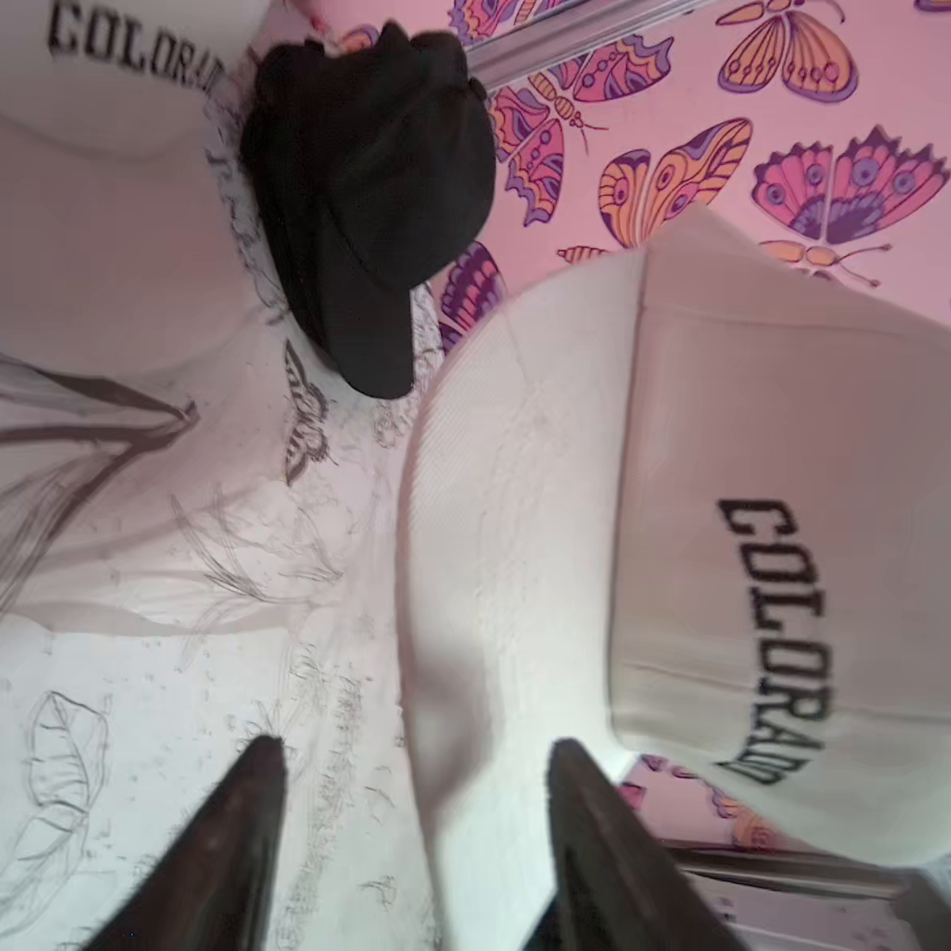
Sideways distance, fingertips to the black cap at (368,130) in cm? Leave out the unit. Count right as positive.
-3

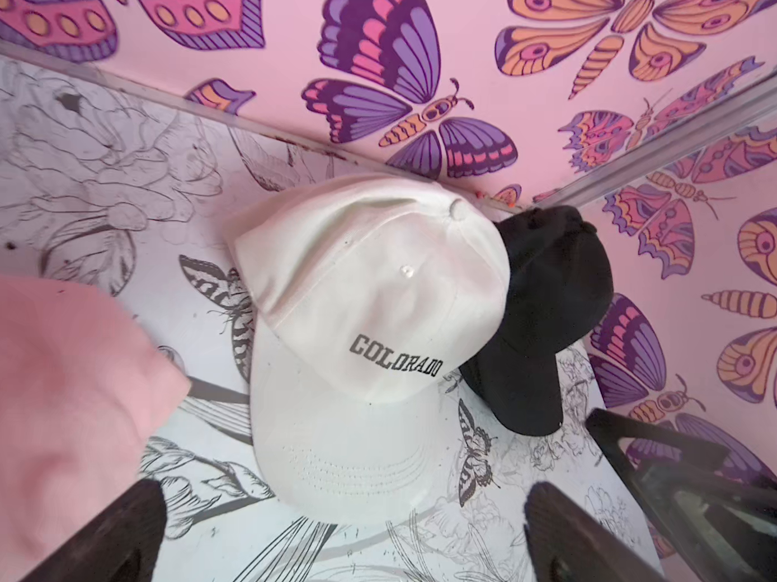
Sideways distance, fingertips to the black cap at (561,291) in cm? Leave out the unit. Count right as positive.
+19

